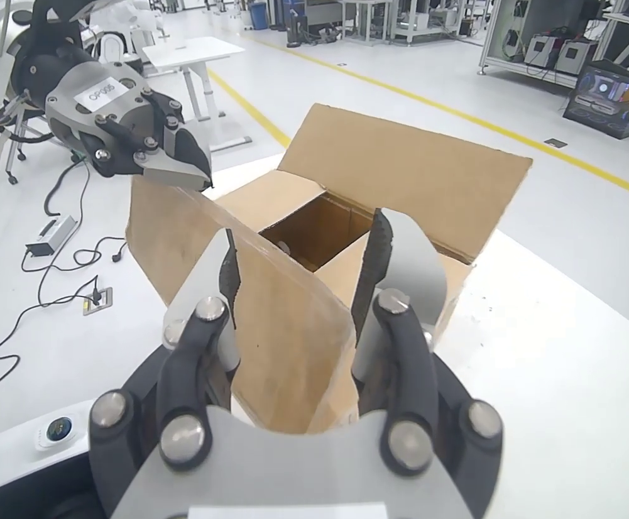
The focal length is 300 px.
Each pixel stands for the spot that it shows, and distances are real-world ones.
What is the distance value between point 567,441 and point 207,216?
1.459 feet

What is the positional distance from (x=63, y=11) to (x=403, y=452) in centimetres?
23.7

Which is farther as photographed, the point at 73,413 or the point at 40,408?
the point at 40,408

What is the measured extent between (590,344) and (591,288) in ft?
3.676

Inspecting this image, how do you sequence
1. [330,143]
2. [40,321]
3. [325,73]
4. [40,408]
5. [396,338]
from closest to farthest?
1. [396,338]
2. [330,143]
3. [40,408]
4. [40,321]
5. [325,73]

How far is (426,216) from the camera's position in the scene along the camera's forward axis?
0.336m

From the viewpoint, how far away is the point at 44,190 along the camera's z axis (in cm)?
182.1

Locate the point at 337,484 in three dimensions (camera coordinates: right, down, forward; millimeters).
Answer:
(4, 41, 56)

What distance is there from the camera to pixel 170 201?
0.812 feet

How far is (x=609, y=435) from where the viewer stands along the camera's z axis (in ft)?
1.090

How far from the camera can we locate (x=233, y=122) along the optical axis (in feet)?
8.152

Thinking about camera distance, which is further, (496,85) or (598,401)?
(496,85)

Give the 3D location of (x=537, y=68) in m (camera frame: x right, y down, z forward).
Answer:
(2.182, -1.856, 2.747)

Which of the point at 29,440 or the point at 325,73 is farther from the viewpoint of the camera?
the point at 325,73

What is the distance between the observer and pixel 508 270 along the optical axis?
50.1 centimetres

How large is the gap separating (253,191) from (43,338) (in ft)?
4.111

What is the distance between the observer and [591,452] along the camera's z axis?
1.059ft

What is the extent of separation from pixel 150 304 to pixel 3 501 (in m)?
0.762

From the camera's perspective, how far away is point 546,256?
1355 mm

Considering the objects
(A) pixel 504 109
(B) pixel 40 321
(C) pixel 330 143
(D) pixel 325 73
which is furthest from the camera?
(D) pixel 325 73

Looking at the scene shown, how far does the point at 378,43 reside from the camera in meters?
4.425

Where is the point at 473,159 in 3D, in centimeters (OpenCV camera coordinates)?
(17.2, -10.7, 32.4)

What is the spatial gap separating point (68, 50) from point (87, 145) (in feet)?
0.258
